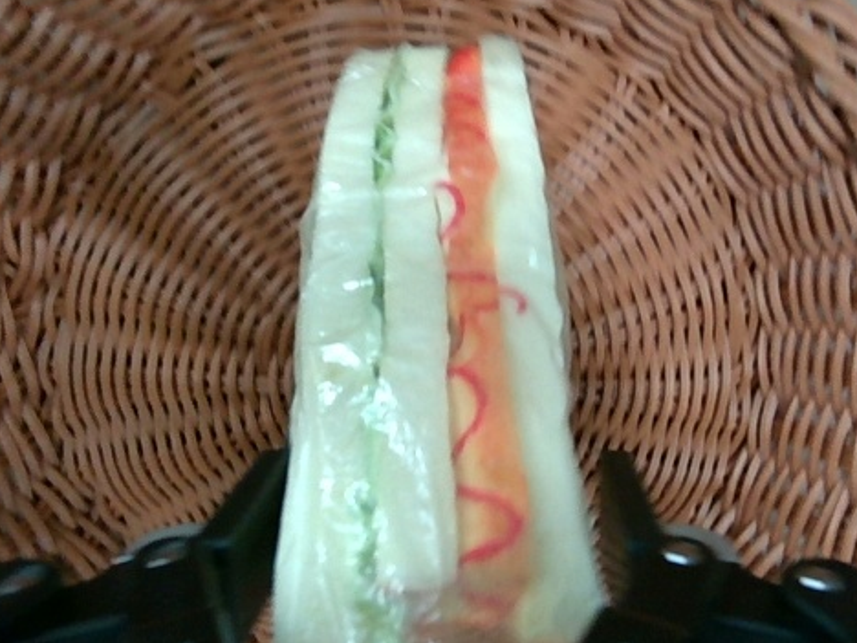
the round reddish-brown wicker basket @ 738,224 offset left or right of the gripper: 8.3 centimeters right
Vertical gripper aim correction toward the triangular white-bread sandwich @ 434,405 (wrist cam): Up
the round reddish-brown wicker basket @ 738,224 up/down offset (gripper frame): 5.1 centimeters up
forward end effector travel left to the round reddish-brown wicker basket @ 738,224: 5.8 centimeters
